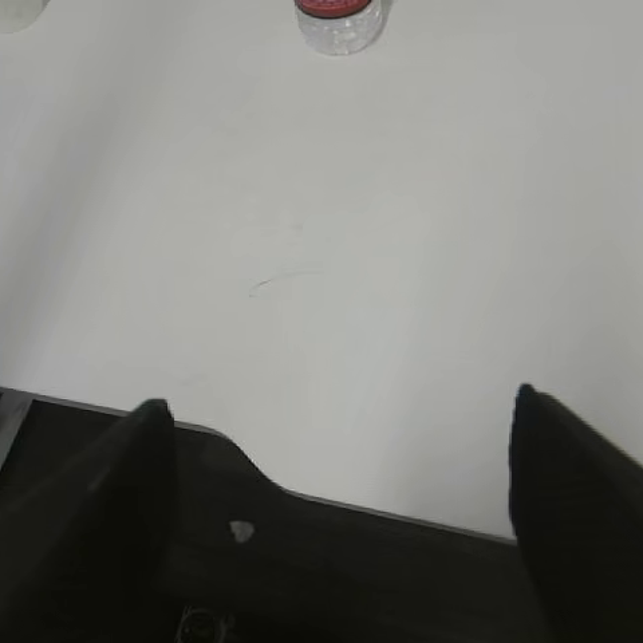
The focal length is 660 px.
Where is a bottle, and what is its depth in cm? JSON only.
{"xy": [338, 27], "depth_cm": 47.7}
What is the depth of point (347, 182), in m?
0.450
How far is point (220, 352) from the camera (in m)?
0.400
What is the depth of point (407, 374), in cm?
38.0
